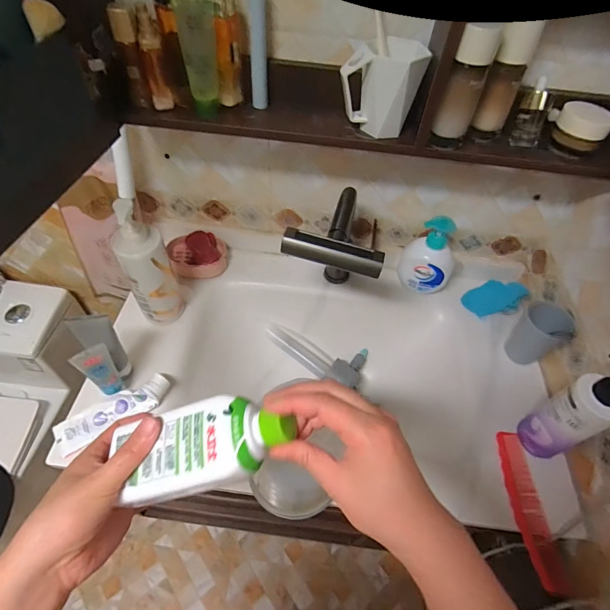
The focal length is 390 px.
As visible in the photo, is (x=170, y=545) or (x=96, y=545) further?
(x=170, y=545)

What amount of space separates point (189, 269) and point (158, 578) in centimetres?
98.2

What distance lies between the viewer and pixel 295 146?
0.66m

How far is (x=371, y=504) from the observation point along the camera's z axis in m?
0.26

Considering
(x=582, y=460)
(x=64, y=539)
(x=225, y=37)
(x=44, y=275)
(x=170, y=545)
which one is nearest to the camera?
(x=64, y=539)

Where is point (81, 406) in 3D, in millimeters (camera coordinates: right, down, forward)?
(-362, 165, 627)

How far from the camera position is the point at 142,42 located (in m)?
0.50

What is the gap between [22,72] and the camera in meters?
0.40

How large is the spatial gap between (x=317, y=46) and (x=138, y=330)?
0.57 meters

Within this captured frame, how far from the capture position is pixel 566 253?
674mm

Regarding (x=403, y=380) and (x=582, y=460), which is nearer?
(x=582, y=460)

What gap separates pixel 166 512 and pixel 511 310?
92.4 cm

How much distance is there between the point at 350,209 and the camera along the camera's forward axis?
593 mm

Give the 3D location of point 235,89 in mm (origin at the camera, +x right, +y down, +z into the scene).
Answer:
(-100, -311, 557)

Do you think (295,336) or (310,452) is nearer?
(310,452)

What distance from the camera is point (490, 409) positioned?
2.168 ft

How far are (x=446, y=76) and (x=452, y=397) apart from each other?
1.696 ft

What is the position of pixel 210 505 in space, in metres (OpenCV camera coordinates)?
(-0.230, 0.491, 0.946)

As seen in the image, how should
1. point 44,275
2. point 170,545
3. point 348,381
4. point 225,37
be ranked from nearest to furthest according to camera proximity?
point 225,37
point 348,381
point 44,275
point 170,545

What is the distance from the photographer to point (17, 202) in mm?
410

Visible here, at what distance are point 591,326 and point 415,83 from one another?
17.91 inches

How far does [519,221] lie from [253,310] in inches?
21.68

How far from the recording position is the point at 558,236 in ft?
2.28
